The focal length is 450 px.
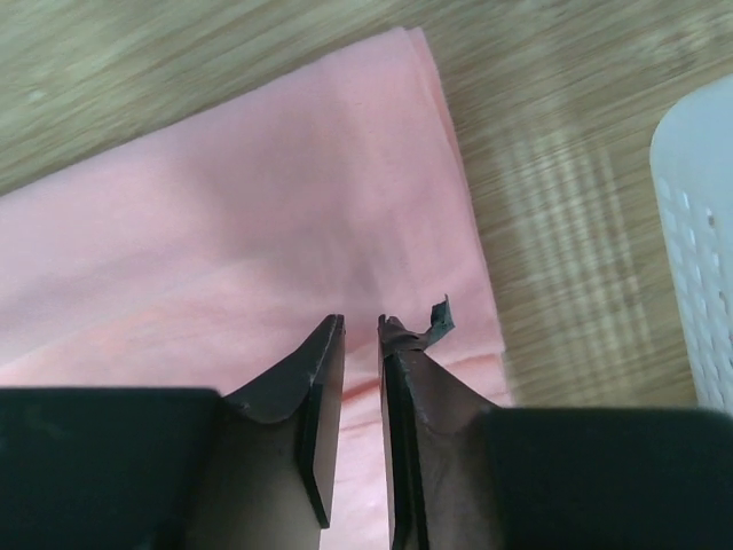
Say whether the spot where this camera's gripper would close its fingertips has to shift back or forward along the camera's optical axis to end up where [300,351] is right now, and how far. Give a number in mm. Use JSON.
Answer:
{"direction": "back", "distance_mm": 40}

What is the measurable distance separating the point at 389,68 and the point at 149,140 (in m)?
0.077

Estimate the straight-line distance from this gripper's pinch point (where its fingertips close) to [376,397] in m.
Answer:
0.040

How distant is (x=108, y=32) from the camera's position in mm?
134

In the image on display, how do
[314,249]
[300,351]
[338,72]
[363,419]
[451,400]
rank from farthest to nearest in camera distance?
[363,419]
[314,249]
[338,72]
[300,351]
[451,400]

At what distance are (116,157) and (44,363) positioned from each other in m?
0.091

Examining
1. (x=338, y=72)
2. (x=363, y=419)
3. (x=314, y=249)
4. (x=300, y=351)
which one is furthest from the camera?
(x=363, y=419)

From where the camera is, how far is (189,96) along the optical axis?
14.0 centimetres

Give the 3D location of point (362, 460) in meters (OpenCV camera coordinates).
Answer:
(-0.002, 0.078, 0.188)

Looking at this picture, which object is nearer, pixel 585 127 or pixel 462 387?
pixel 462 387

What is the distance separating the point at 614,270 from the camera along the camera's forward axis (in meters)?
0.157

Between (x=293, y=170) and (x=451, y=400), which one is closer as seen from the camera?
(x=451, y=400)

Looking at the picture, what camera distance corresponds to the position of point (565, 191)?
148mm

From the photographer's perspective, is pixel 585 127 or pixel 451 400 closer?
pixel 451 400

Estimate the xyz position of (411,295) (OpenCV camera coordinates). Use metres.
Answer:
(0.015, 0.007, 0.155)

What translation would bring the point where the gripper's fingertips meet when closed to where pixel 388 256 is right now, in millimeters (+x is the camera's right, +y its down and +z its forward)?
(10, -24, 2)

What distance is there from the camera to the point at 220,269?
15.4cm

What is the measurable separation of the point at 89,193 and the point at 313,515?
0.120m

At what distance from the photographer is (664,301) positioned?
16.1 cm

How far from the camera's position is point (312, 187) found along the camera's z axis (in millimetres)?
143

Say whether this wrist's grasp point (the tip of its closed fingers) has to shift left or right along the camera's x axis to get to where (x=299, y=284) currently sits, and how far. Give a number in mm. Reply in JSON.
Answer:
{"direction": "left", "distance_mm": 21}

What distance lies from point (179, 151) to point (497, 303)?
0.119m

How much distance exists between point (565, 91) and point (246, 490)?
139mm

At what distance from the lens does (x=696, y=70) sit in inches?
5.26

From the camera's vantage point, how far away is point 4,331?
16.3 centimetres

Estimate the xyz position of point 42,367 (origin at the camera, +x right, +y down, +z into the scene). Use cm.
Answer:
(-12.7, 3.6, 17.3)

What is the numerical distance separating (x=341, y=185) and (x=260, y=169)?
0.085 feet
